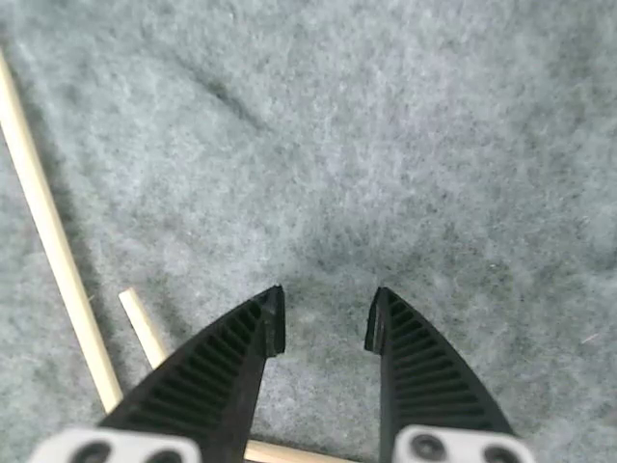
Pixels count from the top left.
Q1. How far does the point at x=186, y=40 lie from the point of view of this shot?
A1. Roughly 0.114 metres from the viewpoint.

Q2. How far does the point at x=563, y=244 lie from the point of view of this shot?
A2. Roughly 0.130 metres from the viewpoint.

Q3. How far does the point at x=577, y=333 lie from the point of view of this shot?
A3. Roughly 0.136 metres from the viewpoint.

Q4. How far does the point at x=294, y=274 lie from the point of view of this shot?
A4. Roughly 0.129 metres from the viewpoint.

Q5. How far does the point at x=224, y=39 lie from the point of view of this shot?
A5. Roughly 0.114 metres from the viewpoint.

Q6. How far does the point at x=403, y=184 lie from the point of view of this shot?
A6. Roughly 0.124 metres from the viewpoint.

